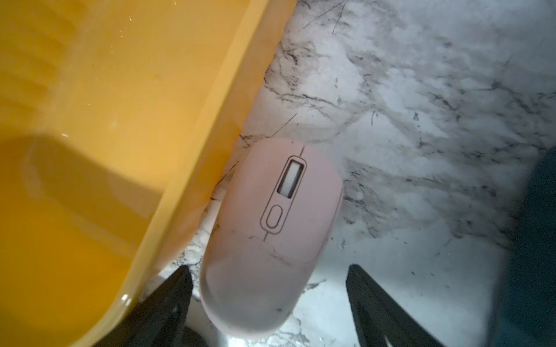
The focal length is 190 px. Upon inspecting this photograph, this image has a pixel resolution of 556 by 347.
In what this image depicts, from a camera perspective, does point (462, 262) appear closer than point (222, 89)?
No

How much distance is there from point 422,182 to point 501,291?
0.066 m

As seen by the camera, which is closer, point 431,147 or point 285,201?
point 285,201

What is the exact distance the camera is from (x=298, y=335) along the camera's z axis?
0.376ft

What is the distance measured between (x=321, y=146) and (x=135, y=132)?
12.8 centimetres

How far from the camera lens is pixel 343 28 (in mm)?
131

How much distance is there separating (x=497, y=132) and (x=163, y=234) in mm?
183

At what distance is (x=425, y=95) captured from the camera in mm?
121

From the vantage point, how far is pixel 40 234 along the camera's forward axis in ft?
0.401

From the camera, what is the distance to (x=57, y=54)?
141mm

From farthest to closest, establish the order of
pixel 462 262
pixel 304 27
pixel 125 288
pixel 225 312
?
pixel 304 27, pixel 462 262, pixel 225 312, pixel 125 288

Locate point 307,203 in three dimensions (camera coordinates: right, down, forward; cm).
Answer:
(1.8, 1.5, 9.5)

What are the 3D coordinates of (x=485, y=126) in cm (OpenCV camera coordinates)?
(12.8, -2.4, 11.6)

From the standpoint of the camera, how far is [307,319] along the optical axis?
0.115 m

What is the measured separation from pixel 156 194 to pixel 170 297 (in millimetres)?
73

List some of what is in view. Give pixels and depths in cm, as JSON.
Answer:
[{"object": "pale pink mouse", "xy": [270, 234], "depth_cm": 8.8}]

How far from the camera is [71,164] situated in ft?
0.453

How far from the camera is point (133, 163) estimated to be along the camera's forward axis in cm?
13.4
